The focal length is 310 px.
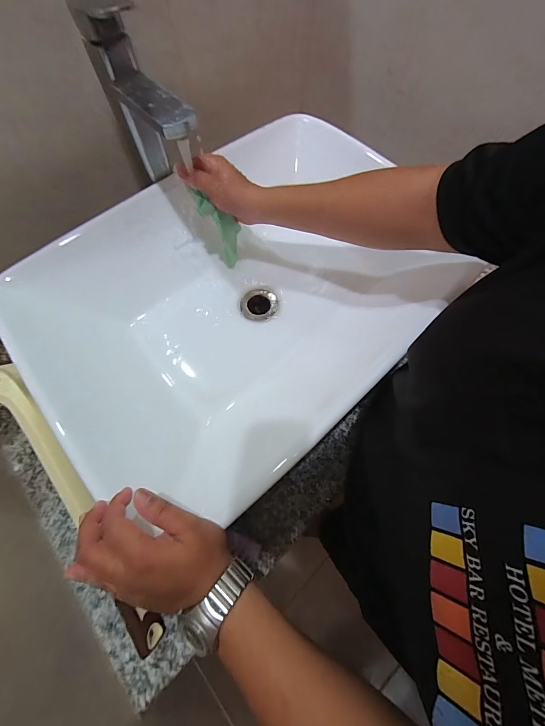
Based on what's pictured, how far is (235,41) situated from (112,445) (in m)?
0.651

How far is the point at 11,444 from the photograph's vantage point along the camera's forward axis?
1.464 ft

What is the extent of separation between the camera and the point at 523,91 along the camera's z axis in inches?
15.46

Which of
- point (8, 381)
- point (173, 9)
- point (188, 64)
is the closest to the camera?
point (8, 381)

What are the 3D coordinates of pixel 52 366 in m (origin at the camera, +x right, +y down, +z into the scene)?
(-0.262, 0.001, 0.379)

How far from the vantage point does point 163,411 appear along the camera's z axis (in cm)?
40.7

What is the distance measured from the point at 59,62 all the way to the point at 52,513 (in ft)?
1.860

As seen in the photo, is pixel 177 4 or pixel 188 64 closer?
pixel 177 4

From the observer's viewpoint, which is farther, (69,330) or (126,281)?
(126,281)

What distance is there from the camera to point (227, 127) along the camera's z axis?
1.933 ft

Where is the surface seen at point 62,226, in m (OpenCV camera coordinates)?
(-0.347, -0.230, 0.510)

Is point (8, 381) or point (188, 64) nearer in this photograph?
point (8, 381)

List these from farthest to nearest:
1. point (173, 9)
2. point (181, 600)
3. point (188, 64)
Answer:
point (188, 64) > point (173, 9) > point (181, 600)

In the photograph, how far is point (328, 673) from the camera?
24.3cm

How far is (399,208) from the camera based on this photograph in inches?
12.77

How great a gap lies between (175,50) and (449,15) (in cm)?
40.6

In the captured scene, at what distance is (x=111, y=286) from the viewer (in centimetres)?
45.0

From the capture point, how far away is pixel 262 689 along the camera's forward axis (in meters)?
0.238

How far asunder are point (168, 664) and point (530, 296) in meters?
0.518

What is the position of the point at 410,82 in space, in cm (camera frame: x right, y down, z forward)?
(23.4, -47.6, 49.2)

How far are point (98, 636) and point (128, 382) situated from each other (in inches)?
10.96

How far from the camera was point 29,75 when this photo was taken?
0.359 m

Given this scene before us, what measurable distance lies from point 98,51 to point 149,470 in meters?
0.460
